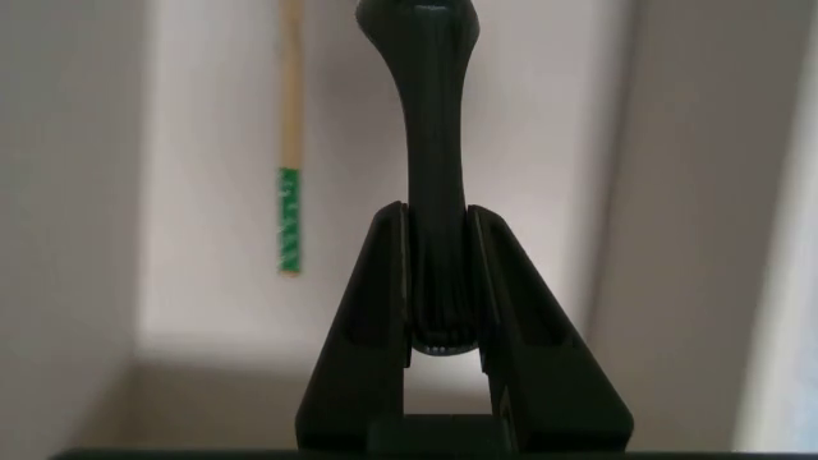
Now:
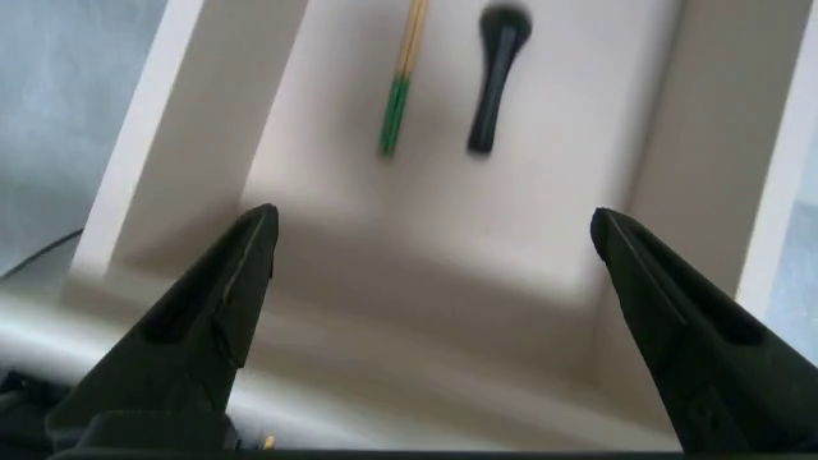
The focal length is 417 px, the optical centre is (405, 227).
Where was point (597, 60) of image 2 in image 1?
[547, 57]
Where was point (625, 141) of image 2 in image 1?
[597, 161]
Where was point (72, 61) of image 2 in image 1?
out of view
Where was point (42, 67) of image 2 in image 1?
out of view
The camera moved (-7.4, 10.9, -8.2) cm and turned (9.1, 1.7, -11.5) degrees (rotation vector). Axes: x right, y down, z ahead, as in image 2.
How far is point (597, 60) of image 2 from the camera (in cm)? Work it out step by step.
Same point in image 1: (547, 57)
Lens distortion: small
With the camera's turn undone = (547, 57) rotated by (-9.1, -1.7, 11.5) degrees = (550, 159)
Shift in y = 159 - 60 = 99 px
Pixels from centre = 159 - 227 = -68 px
Depth = (focal length * move down - pixels from centre * move ahead) / shift = (417 * 10.9 - (-68) * (-8.2)) / 99 = (4545.3 - 557.6) / 99 = 3987.7 / 99 = 40.3 cm
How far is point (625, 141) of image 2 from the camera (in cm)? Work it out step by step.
Same point in image 1: (597, 161)
Lens distortion: small
With the camera's turn undone = (597, 161) rotated by (-9.1, -1.7, 11.5) degrees = (584, 265)
Shift in y = 265 - 141 = 124 px
Pixels from centre = 265 - 227 = 38 px
Depth = (focal length * move down - pixels from centre * move ahead) / shift = (417 * 10.9 - 38 * (-8.2)) / 124 = (4545.3 - (-311.6)) / 124 = 4856.9 / 124 = 39.2 cm
